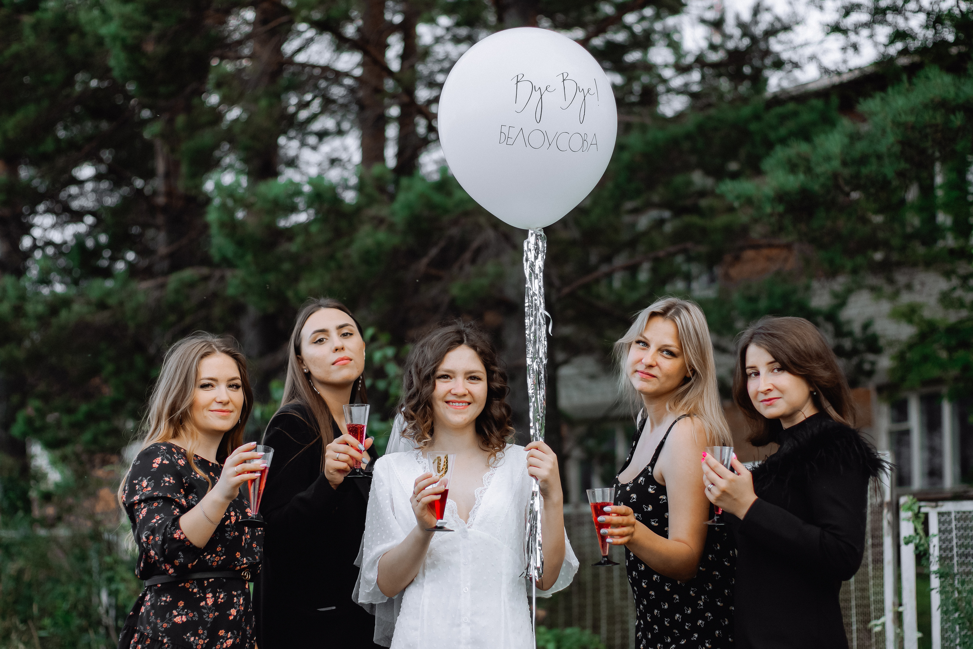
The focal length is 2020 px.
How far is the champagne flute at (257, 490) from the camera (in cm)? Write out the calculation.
Opposite edges: (263, 445), (247, 524)
True size ≈ 17.1 cm
Size in pixels = √((263 − 247)² + (524 − 445)²) = 81 px
Distance from the camera = focal length × true size ÷ size in pixels = 2020 × 17.1 ÷ 81 = 426.4 cm
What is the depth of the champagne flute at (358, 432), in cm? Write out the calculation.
Opposite edges: (358, 403), (358, 470)
True size ≈ 15.0 cm
Size in pixels = 470 − 403 = 67 px
Distance from the camera = focal length × true size ÷ size in pixels = 2020 × 15.0 ÷ 67 = 452.2 cm
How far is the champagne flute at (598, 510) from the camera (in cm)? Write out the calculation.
Opposite edges: (600, 488), (604, 566)
True size ≈ 16.8 cm
Size in pixels = √((604 − 600)² + (566 − 488)²) = 78 px
Distance from the camera = focal length × true size ÷ size in pixels = 2020 × 16.8 ÷ 78 = 435.1 cm
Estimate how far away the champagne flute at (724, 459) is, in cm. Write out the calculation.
Opposite edges: (719, 446), (721, 525)
True size ≈ 17.0 cm
Size in pixels = √((721 − 719)² + (525 − 446)²) = 79 px
Distance from the camera = focal length × true size ÷ size in pixels = 2020 × 17.0 ÷ 79 = 434.7 cm
